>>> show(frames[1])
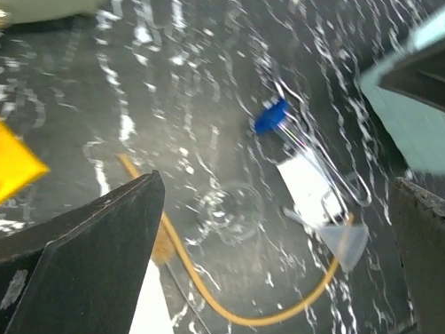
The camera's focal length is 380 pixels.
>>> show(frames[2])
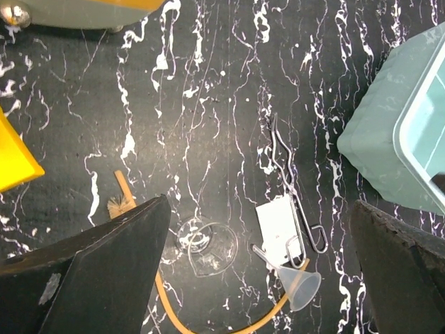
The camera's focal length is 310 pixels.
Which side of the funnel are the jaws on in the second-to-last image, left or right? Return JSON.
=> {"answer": "left"}
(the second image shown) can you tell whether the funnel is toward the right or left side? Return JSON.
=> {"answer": "right"}
